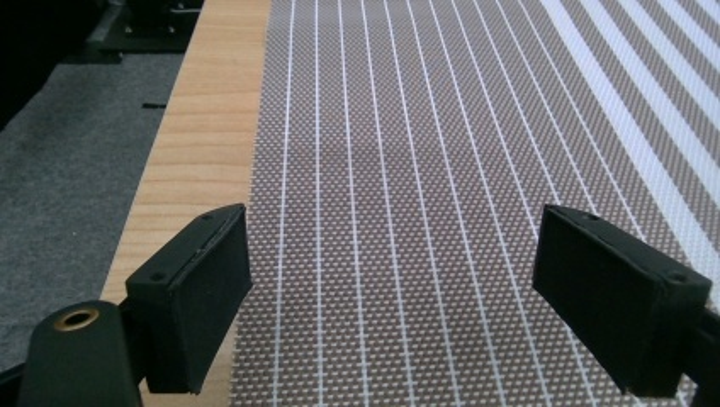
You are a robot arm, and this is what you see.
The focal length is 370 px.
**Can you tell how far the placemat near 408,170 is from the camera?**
roughly 14.4 centimetres

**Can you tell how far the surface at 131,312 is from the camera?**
roughly 6.4 centimetres

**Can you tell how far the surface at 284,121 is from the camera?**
roughly 15.7 centimetres

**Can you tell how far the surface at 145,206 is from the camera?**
roughly 13.5 centimetres

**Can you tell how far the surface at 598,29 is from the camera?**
roughly 19.5 centimetres

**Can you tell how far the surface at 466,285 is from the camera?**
roughly 12.0 centimetres

